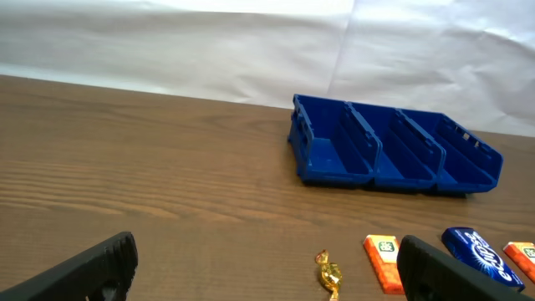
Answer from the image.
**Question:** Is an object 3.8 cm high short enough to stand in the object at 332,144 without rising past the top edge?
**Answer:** Yes.

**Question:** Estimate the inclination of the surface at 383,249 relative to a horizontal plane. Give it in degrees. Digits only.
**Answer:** 4

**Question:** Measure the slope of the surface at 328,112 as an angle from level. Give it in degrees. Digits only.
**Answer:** 85

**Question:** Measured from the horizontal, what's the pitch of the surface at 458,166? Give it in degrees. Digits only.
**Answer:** 86

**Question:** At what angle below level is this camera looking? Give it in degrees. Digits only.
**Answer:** 33

